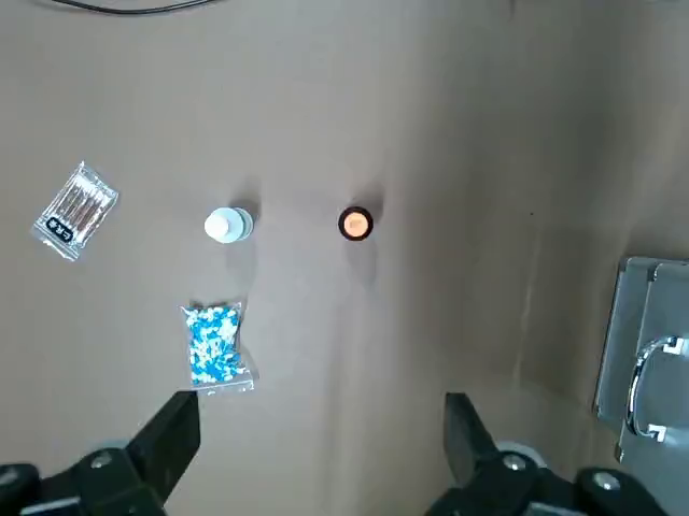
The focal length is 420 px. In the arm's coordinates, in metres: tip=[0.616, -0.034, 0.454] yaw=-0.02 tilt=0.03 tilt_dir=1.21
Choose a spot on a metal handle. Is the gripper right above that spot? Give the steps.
Metal handle: pixel (671, 344)
Where the gripper would land: (342, 269)
Gap right in the image: about 0.338 m
Gap up in the image: about -0.059 m
Image right, in the arm's axes = (cos(yaw), sin(yaw)) = (cos(-0.02), sin(-0.02)) = (1.000, -0.020)
Image up, in the arm's axes = (-sin(yaw), cos(yaw)) = (0.020, 1.000)
Move = gap right * image right + gap up * image up = 0.338 * (1.000, -0.020) + (-0.059) * (0.020, 1.000) = (0.337, -0.066) m
Goal = tip + move = (0.616, -0.034) + (0.337, -0.066) = (0.953, -0.100) m
Distance to move = sqrt(0.337^2 + (-0.066)^2) = 0.343 m
Lined up (within 0.02 m)? 0.343 >= 0.02, so no
